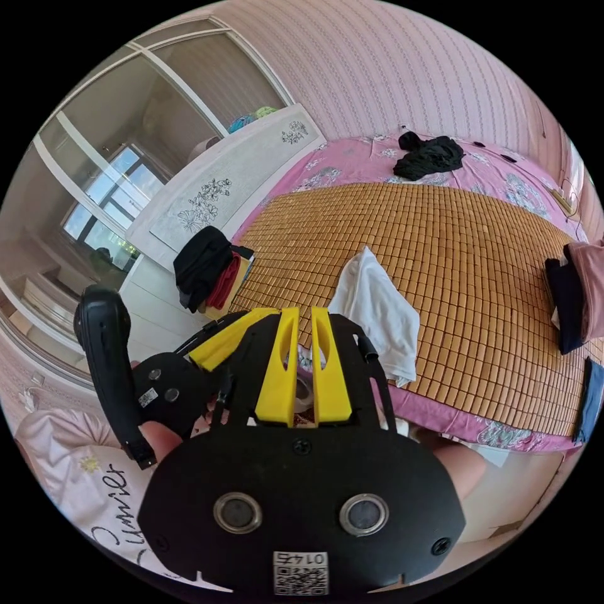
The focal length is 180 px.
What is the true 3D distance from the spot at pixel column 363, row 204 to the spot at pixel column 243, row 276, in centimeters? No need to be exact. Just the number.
57
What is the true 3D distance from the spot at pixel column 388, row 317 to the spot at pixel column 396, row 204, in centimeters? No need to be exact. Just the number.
48
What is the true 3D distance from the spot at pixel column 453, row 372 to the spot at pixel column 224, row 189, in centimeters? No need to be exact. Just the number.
126
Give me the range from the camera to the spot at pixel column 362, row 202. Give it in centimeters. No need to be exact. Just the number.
63
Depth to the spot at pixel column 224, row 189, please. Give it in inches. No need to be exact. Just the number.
33
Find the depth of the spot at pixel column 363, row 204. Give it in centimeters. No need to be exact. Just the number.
62
